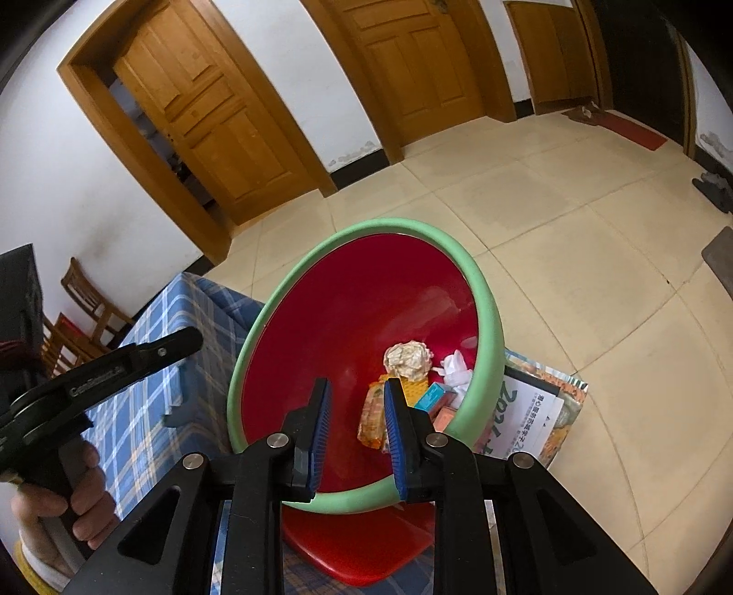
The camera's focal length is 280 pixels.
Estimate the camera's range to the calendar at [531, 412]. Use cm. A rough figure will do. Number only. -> 31
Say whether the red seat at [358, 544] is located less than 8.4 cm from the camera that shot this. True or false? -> False.
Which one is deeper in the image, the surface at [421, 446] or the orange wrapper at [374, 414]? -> orange wrapper at [374, 414]
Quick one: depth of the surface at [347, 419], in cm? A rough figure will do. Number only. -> 39
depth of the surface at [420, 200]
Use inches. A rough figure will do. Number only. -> 47
